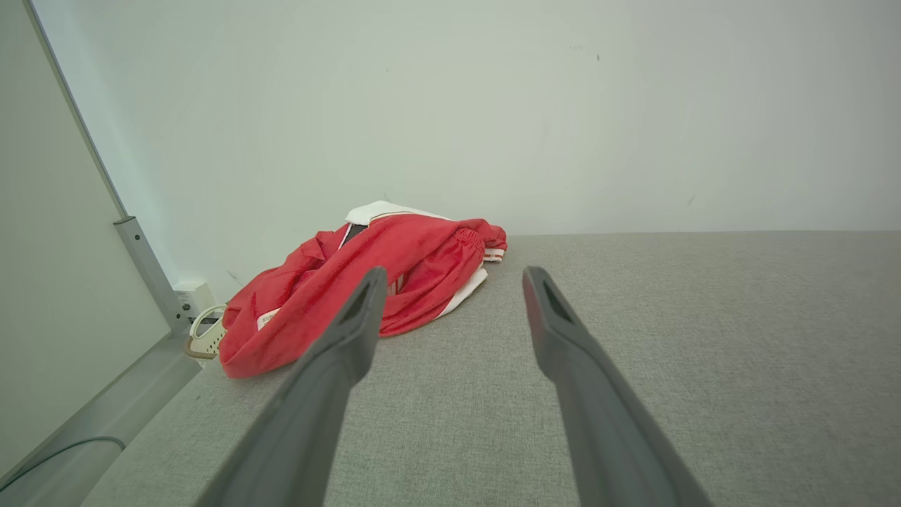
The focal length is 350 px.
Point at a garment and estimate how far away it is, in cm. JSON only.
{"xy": [430, 248], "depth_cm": 32.7}
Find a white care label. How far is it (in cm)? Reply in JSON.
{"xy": [267, 315], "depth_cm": 28.4}
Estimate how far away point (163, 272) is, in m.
0.804
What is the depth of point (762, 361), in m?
0.234
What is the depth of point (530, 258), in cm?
40.8
